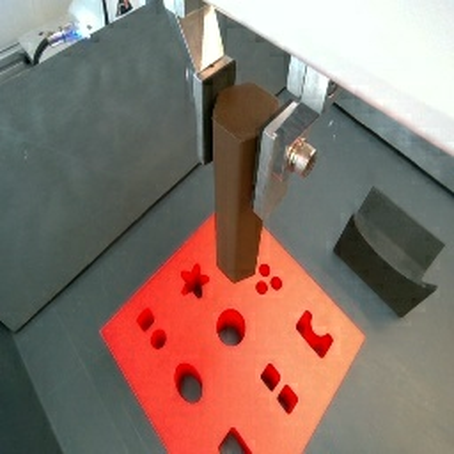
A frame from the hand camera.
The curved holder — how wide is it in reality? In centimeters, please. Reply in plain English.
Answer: Looks like 14.7 centimetres.
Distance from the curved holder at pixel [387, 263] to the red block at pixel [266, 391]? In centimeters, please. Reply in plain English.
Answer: Straight line: 21.1 centimetres.
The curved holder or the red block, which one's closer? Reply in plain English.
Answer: It looks like the red block is nearer.
